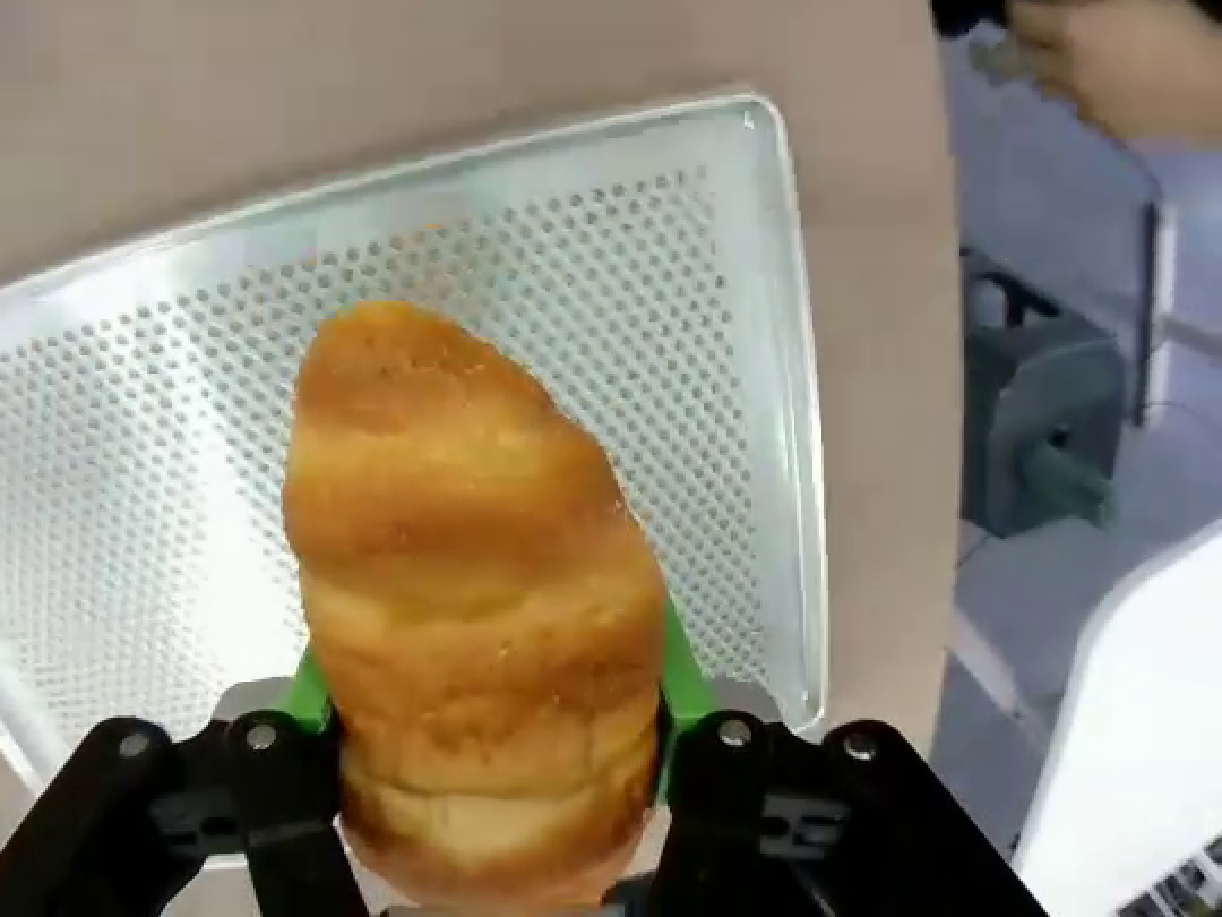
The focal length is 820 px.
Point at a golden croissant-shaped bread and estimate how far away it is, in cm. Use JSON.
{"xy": [485, 587], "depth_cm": 9.8}
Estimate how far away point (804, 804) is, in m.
0.090
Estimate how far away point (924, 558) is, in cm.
36.5
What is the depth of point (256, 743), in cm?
9.6
